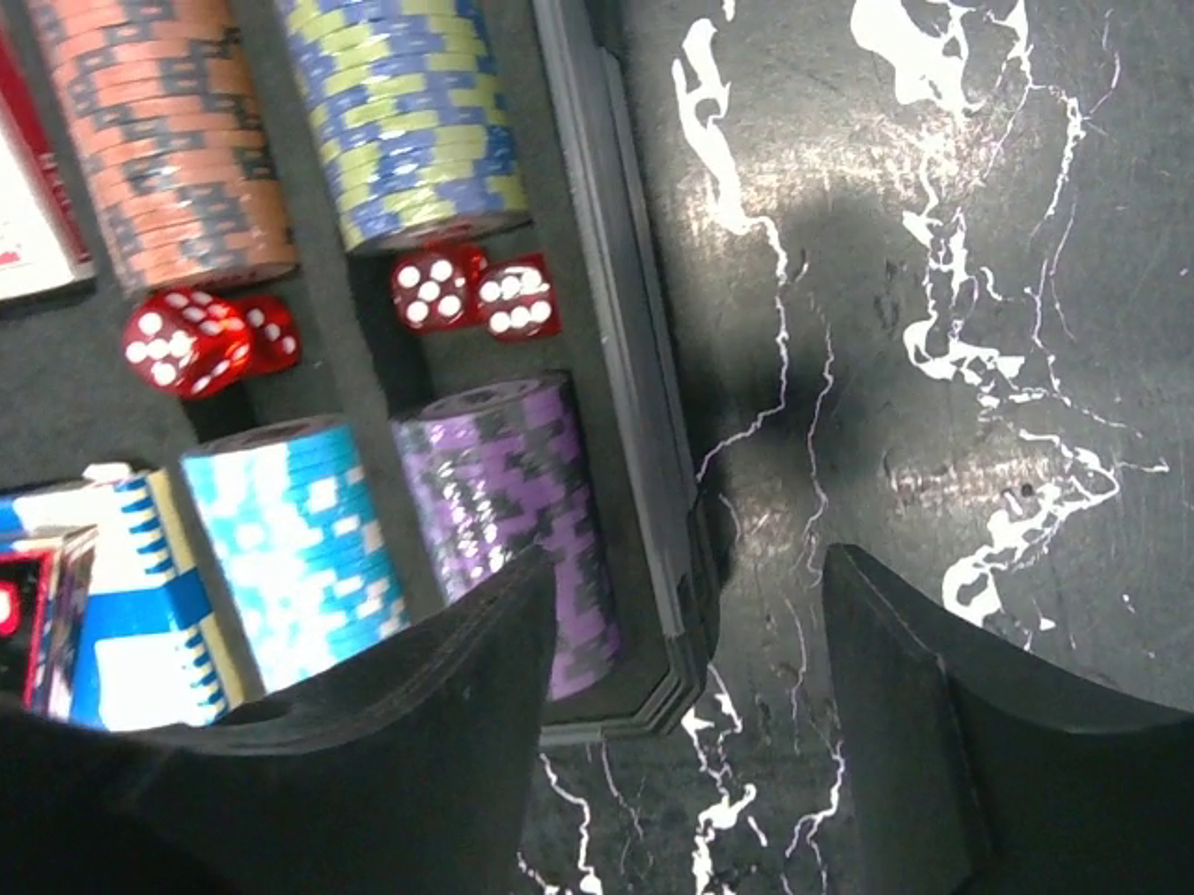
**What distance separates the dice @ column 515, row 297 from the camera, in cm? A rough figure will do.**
Around 18 centimetres.

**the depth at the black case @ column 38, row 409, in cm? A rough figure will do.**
It's 19 centimetres away.

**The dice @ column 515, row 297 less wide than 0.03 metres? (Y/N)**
Y.

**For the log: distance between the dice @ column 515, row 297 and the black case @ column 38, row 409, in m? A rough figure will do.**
About 0.12 metres apart.

